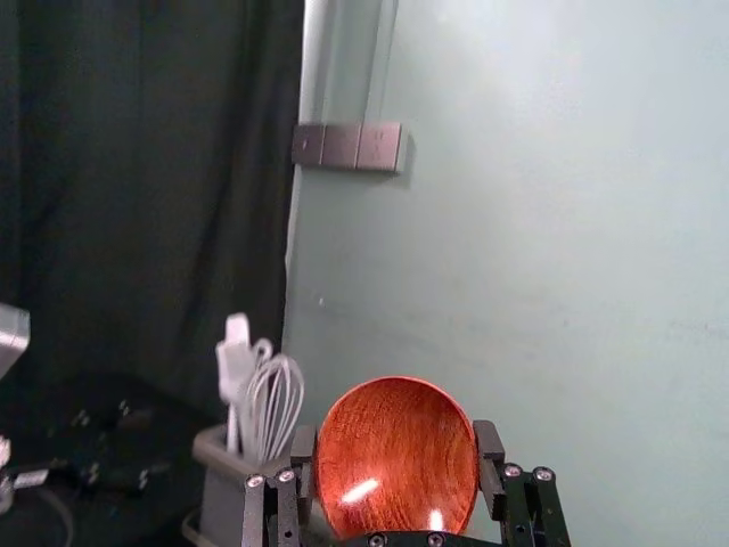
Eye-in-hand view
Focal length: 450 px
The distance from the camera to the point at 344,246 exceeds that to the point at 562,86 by 23 centimetres.
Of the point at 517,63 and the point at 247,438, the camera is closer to the point at 247,438.
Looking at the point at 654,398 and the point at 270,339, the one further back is the point at 270,339.
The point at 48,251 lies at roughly 75 centimetres from the camera.
